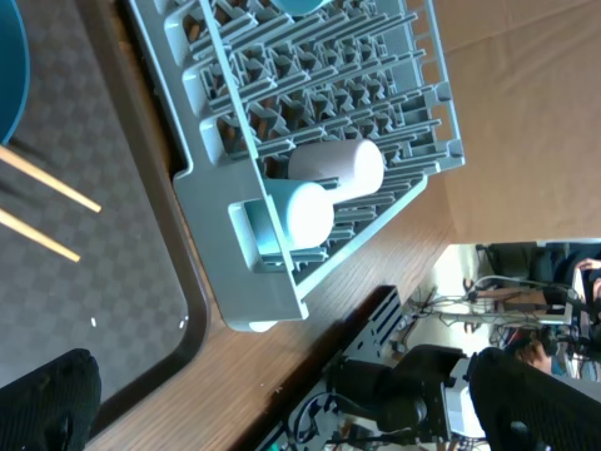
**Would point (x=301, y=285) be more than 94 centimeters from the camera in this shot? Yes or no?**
No

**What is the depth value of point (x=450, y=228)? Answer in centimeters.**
Maybe 90.8 centimeters.

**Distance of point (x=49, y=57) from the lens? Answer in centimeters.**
Point (x=49, y=57) sits about 28.7 centimeters away.

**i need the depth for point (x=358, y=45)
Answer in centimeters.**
Its depth is about 60.2 centimeters.

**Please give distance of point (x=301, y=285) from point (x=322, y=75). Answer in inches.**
Around 10.1 inches, point to point.

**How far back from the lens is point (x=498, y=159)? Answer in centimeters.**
Close to 81.4 centimeters.

